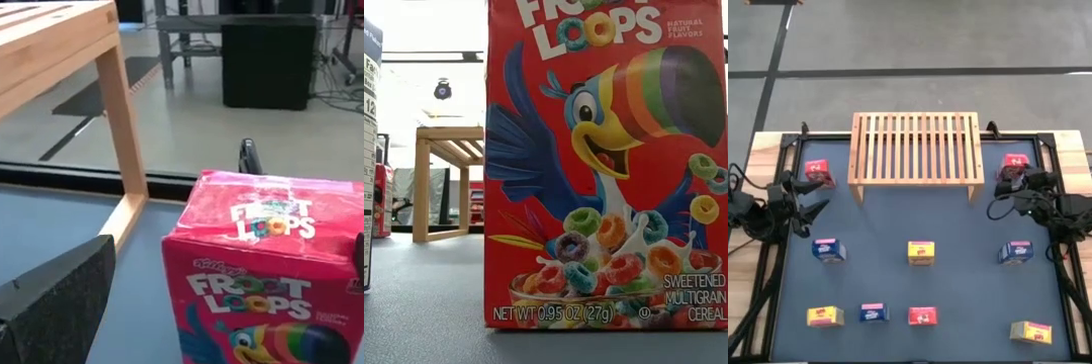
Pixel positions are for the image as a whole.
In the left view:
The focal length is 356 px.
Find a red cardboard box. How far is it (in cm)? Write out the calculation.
Pixel: (272, 276)
Endpoints: (167, 281), (359, 281)
Apparent size = 359 - 167 = 192 px
Actual size ~ 6.3 cm
Depth = focal length * actual size / apparent size = 356 * 6.3 / 192 = 11.7 cm
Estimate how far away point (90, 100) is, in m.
2.714
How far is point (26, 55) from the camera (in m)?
0.161
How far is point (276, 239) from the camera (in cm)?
11.2
